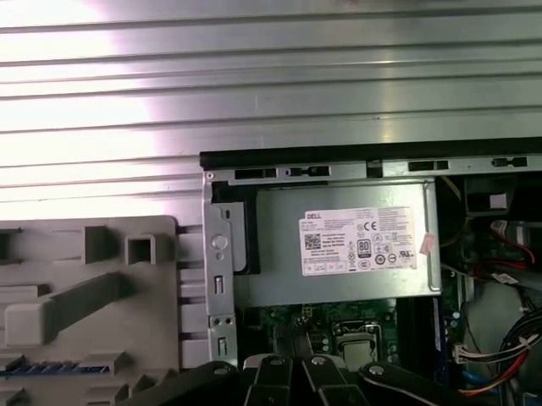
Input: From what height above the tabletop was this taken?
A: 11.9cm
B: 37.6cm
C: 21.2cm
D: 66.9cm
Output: B: 37.6cm
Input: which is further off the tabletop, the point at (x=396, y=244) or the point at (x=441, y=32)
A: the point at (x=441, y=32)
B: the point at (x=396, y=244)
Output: B: the point at (x=396, y=244)
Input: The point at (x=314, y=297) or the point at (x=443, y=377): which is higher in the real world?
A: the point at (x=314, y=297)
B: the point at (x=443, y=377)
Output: A: the point at (x=314, y=297)
